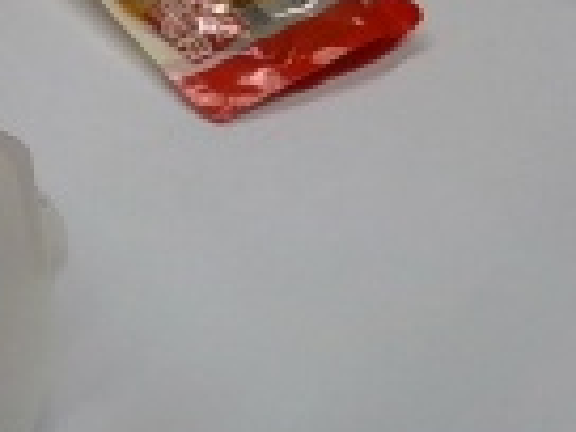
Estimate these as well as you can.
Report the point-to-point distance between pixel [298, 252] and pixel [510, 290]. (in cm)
5.5 cm
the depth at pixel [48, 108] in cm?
27.1 cm
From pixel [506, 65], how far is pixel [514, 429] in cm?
15.0 cm
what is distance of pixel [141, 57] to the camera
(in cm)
29.5 cm
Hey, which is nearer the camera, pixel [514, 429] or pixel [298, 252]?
Pixel [514, 429]
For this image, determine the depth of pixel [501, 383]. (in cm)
21.6 cm
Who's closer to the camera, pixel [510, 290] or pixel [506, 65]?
Pixel [510, 290]
